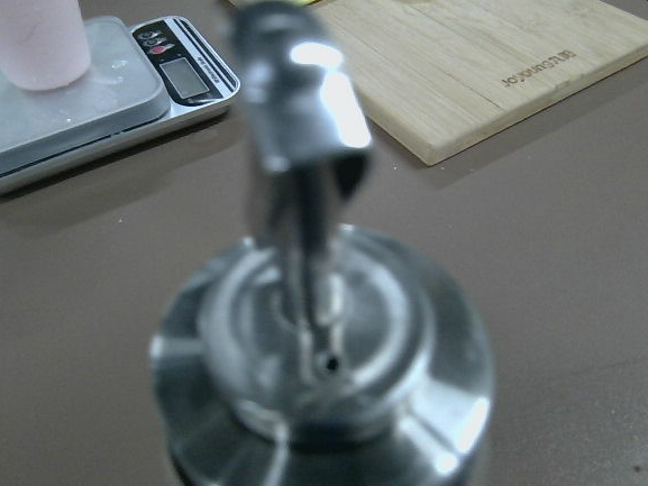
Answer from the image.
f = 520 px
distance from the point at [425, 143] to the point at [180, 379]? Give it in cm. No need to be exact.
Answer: 25 cm
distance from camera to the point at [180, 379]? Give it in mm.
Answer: 133 mm
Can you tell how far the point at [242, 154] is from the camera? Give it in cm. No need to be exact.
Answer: 36 cm
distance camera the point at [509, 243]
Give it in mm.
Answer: 299 mm
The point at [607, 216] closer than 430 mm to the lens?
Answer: yes
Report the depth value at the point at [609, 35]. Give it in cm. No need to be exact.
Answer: 41 cm
